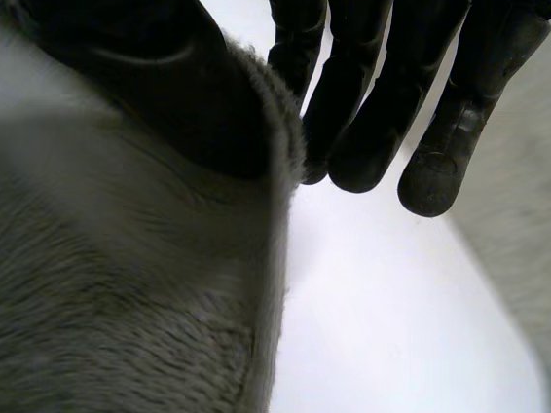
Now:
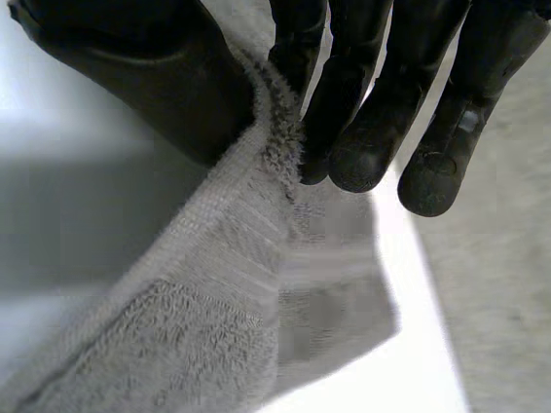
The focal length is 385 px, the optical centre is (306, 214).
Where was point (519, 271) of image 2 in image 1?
[519, 168]
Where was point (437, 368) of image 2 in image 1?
[465, 279]
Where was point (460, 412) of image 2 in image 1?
[498, 315]
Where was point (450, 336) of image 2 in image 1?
[470, 250]
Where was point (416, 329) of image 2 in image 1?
[435, 248]
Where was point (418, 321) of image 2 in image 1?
[435, 240]
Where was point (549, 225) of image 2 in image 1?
[536, 115]
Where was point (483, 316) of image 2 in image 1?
[496, 221]
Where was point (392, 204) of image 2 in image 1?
hidden
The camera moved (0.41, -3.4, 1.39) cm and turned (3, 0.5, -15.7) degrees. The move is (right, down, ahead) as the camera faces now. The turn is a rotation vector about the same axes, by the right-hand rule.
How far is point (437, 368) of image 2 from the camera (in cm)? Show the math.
Match in image 1: (465, 279)
Lens distortion: small
Corrected for the turn = (465, 279) rotated by (-3, -0.5, 15.7) degrees = (437, 340)
Disparity in y = 340 - 368 = -28 px
Pixels from centre = 340 - 214 = 126 px
Depth = (focal length * move down - pixels from centre * move ahead) / disparity = (385 * (-3.4) - 126 * 1.39) / (-28) = (-1309 - 175.14) / (-28) = -1484.14 / (-28) = 53.0 cm
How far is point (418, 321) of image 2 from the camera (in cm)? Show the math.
Match in image 1: (435, 240)
Lens distortion: small
Corrected for the turn = (435, 240) rotated by (-3, -0.5, 15.7) degrees = (418, 294)
Disparity in y = 294 - 321 = -27 px
Pixels from centre = 294 - 214 = 80 px
Depth = (focal length * move down - pixels from centre * move ahead) / disparity = (385 * (-3.4) - 80 * 1.39) / (-27) = (-1309 - 111.2) / (-27) = -1420.2 / (-27) = 52.6 cm
